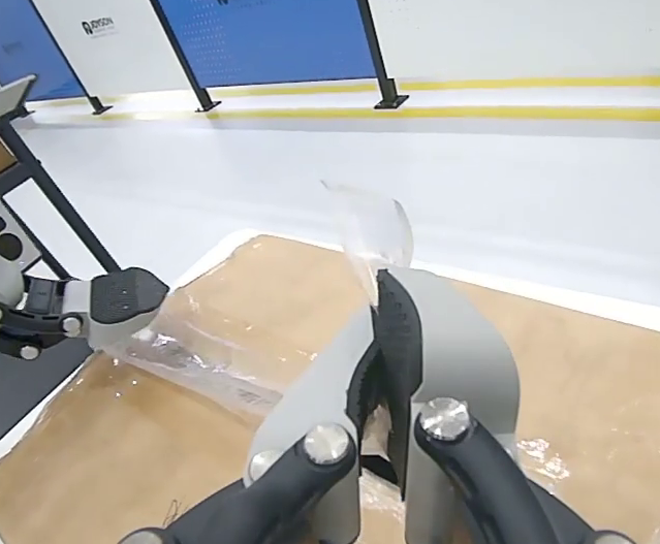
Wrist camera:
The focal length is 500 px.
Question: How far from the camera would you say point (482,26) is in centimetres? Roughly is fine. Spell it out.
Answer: one hundred ninety-nine centimetres

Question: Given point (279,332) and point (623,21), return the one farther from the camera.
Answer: point (623,21)

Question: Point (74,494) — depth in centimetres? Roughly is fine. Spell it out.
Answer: twenty-seven centimetres

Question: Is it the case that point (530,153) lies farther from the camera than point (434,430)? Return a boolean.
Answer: true

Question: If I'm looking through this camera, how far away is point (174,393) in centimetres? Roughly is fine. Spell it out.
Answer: thirty-one centimetres

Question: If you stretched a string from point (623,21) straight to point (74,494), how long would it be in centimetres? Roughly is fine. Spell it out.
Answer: two hundred thirteen centimetres

